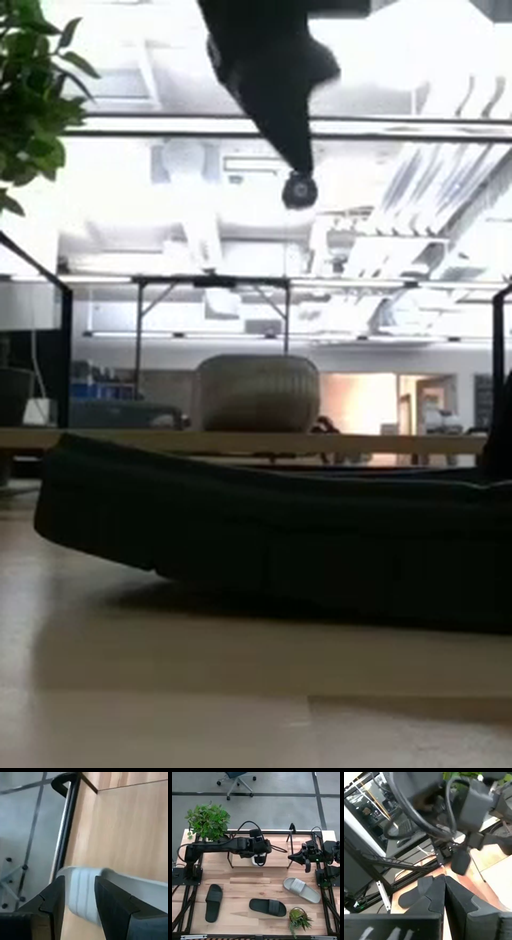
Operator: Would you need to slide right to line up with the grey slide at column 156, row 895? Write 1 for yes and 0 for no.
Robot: 1
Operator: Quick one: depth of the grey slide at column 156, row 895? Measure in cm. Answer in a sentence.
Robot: The grey slide at column 156, row 895 is at a depth of 23.1 cm.
